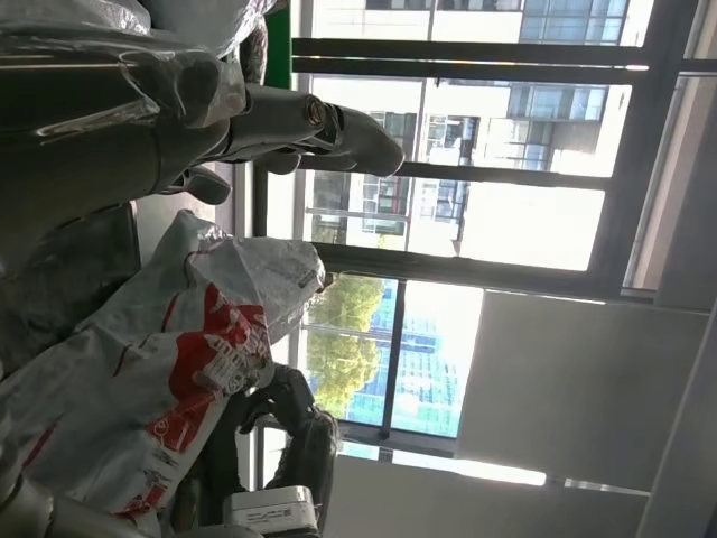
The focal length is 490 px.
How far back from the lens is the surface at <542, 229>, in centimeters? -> Approximately 221.8cm.
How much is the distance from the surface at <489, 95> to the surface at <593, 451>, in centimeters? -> Approximately 168.8cm.
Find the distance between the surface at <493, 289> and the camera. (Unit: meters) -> Approximately 2.270m.
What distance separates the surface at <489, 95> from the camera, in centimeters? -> Approximately 212.0cm.
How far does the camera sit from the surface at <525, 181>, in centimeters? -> Approximately 215.7cm.
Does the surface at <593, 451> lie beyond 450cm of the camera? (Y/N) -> N.
